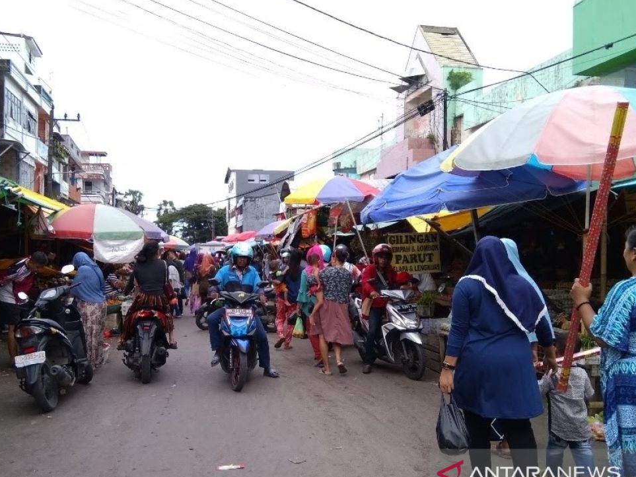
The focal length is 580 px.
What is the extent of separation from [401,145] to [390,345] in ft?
54.1

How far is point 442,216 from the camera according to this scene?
10.4m

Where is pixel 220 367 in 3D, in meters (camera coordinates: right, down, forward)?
(-1.46, 1.93, 8.64)

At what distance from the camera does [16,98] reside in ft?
81.7

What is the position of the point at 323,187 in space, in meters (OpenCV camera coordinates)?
(0.11, -1.01, 11.41)

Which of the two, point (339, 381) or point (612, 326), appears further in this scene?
point (339, 381)

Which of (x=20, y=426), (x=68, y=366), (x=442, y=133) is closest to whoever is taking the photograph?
(x=20, y=426)

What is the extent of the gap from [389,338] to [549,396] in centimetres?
399

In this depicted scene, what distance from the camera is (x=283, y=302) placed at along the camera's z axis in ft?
34.4

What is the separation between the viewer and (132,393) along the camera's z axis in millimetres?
6983

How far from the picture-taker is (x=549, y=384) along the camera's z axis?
161 inches

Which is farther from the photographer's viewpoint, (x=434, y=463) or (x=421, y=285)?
(x=421, y=285)

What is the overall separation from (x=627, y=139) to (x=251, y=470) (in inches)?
158

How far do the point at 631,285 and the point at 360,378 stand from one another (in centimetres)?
518

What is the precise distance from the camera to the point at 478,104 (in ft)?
64.9

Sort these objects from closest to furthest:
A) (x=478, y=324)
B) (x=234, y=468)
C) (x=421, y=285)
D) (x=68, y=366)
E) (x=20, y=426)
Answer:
(x=478, y=324) → (x=234, y=468) → (x=20, y=426) → (x=68, y=366) → (x=421, y=285)

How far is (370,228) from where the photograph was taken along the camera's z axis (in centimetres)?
1361

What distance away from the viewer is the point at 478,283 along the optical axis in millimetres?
3580

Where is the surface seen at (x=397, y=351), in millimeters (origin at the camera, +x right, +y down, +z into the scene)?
(1091, 1563, 8033)

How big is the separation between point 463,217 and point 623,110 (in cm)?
678

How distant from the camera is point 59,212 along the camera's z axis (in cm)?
1136

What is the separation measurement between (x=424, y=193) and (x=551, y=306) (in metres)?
2.29
